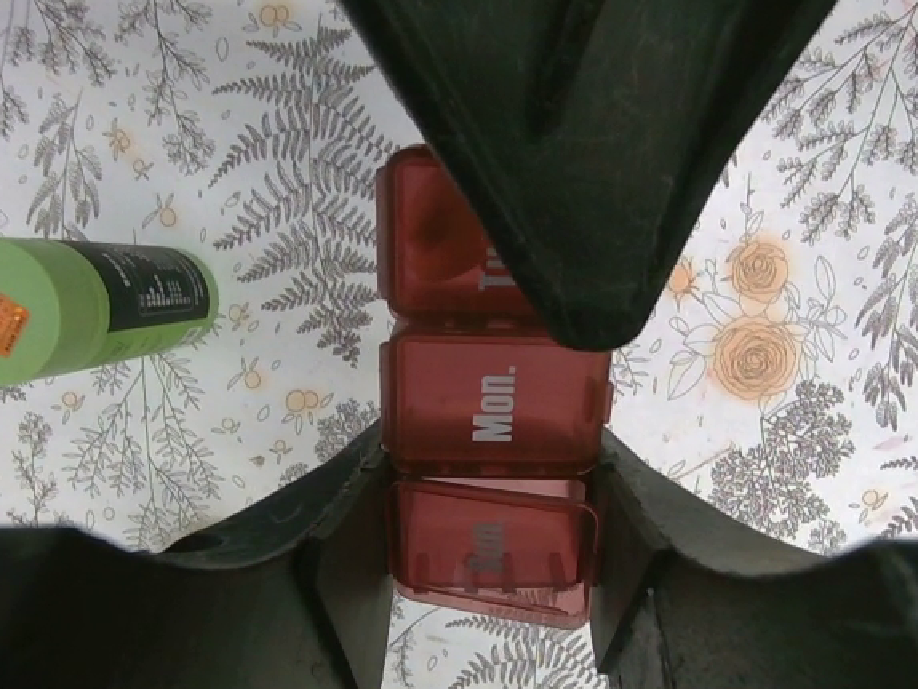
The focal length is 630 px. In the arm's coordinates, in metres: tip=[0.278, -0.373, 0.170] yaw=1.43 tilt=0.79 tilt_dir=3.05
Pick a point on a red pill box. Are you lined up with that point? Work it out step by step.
Red pill box: pixel (498, 402)
Going straight down, the gripper lands at: (490, 428)
Gap right in the image ≈ 0.003 m
Gap up in the image ≈ 0.013 m
Image right, in the arm's axes = (cos(yaw), sin(yaw)) = (cos(1.43), sin(1.43)) = (0.140, 0.990)
Image up, in the arm's axes = (-sin(yaw), cos(yaw)) = (-0.990, 0.140)
Move = gap right · image right + gap up · image up = 0.003 · (0.140, 0.990) + 0.013 · (-0.990, 0.140) = (-0.012, 0.005) m
New position = tip + move = (0.278, -0.373) + (-0.012, 0.005) = (0.266, -0.368) m
Length of the move = √((-0.012)² + 0.005²) = 0.013 m
Lined up (within 0.02 m)? 0.013 < 0.02, so yes
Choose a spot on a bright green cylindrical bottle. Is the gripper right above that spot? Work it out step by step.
Bright green cylindrical bottle: pixel (71, 306)
Going straight down, the gripper lands at: (490, 428)
Gap right in the image ≈ -0.142 m
Gap up in the image ≈ 0.027 m
Image right, in the arm's axes = (cos(yaw), sin(yaw)) = (cos(1.43), sin(1.43)) = (0.140, 0.990)
Image up, in the arm's axes = (-sin(yaw), cos(yaw)) = (-0.990, 0.140)
Move = gap right · image right + gap up · image up = -0.142 · (0.140, 0.990) + 0.027 · (-0.990, 0.140) = (-0.047, -0.137) m
New position = tip + move = (0.278, -0.373) + (-0.047, -0.137) = (0.231, -0.510) m
Length of the move = √((-0.047)² + (-0.137)²) = 0.145 m
Lined up (within 0.02 m)? 0.145 ≥ 0.02, so no
